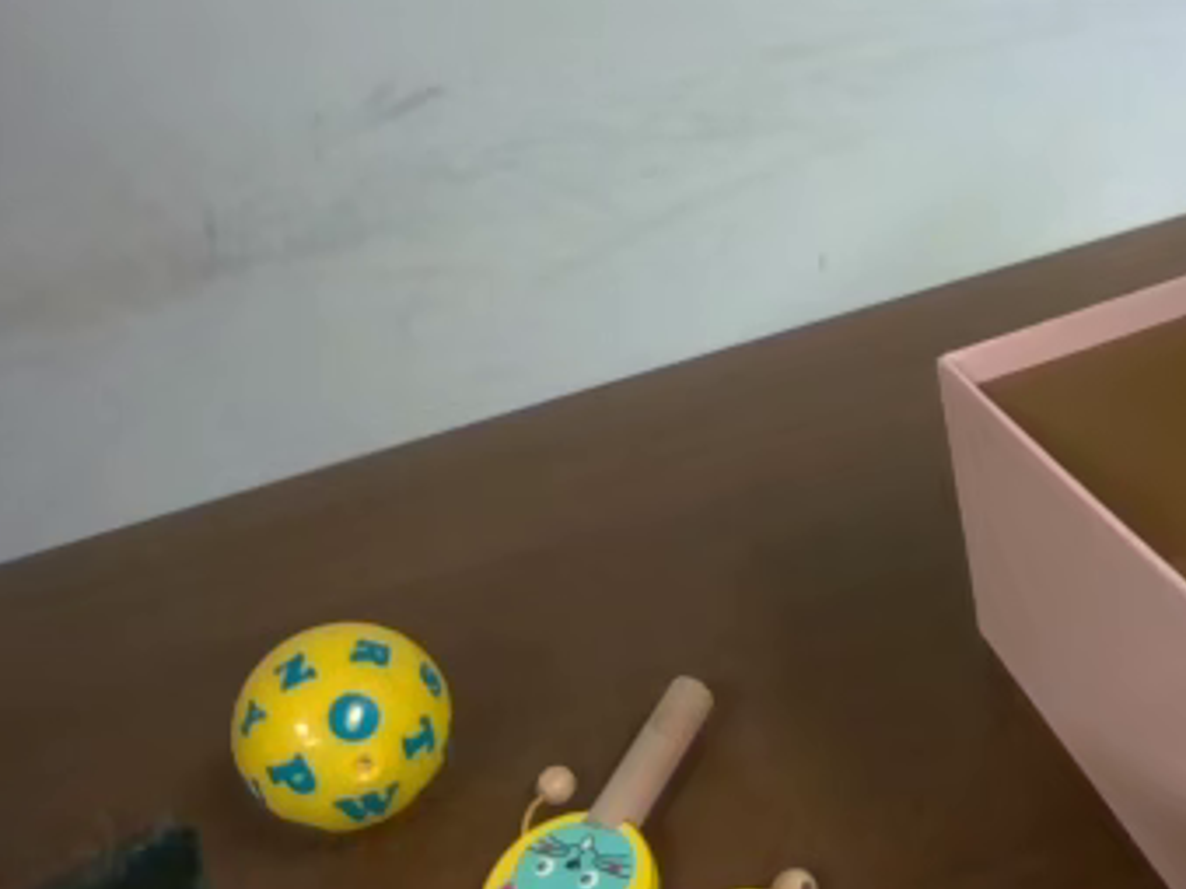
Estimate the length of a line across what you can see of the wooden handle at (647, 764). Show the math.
Real size ~ 5.3 cm
Edge pixels: (611, 824), (697, 684)
Size in pixels = sqrt((697 - 611)**2 + (824 - 684)**2) = 164 px
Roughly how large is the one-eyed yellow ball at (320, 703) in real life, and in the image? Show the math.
Real size ~ 6.1 cm
Edge pixels: (270, 653), (413, 797)
Size in pixels = sqrt((413 - 270)**2 + (797 - 653)**2) = 203 px
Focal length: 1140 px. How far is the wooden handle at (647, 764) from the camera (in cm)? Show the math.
Depth = focal length * real size / size in pixels = 1140 * 5.3 / 164 = 36.8 cm
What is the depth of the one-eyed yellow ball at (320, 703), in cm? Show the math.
Depth = focal length * real size / size in pixels = 1140 * 6.1 / 203 = 34.3 cm
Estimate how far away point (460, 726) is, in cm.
39.9
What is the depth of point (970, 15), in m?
0.579
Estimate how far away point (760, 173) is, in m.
0.592
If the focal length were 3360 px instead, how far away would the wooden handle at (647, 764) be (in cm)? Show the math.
Depth = focal length * real size / size in pixels = 3360 * 5.3 / 164 = 108.6 cm
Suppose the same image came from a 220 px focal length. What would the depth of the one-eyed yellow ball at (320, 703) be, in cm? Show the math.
Depth = focal length * real size / size in pixels = 220 * 6.1 / 203 = 6.6 cm
